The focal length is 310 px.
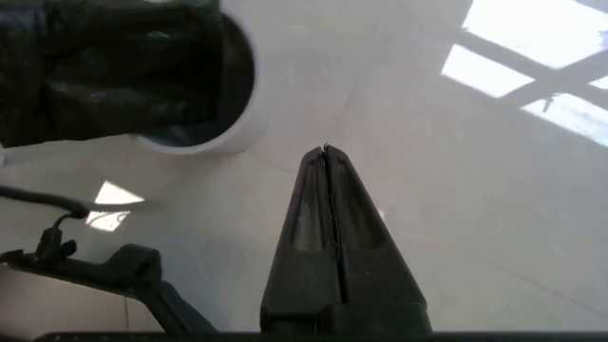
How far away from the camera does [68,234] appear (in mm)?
664

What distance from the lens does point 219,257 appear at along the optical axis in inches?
26.38

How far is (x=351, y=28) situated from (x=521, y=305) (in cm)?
73.9

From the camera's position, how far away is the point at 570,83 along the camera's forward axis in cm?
74.4

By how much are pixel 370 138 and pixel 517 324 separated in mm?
525

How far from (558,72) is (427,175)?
418 mm

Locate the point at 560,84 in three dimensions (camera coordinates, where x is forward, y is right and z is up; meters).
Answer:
(0.742, 0.621, 0.205)

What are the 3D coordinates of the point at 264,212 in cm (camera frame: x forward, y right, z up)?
(69.0, -8.6, -9.7)

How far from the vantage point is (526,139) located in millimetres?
728

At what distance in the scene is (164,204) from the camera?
0.684 meters

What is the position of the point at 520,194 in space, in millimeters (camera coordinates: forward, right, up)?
(713, 504, -59)

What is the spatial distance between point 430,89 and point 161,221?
0.688 m

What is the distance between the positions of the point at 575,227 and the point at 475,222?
0.777ft

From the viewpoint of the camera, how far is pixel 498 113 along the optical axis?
73.3cm

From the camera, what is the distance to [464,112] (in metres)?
0.730

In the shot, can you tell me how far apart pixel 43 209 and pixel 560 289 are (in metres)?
1.171

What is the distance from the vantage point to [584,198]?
71.7 centimetres

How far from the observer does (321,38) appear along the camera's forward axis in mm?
732
